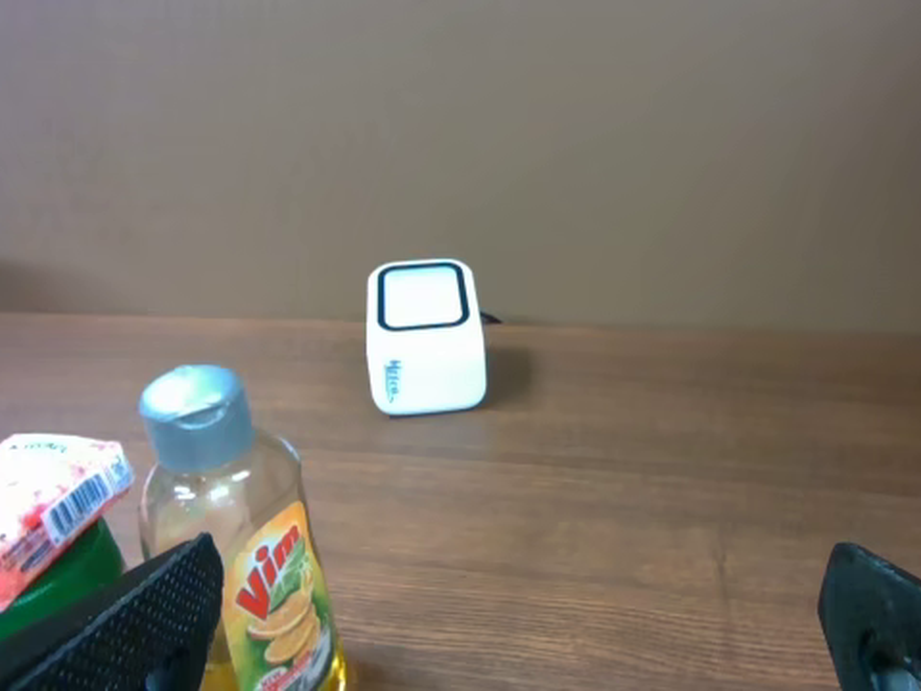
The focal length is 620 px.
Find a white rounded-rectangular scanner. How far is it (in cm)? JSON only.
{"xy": [423, 313], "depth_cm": 49.9}
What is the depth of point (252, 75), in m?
0.568
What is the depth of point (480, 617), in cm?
31.5
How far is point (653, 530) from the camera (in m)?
0.368
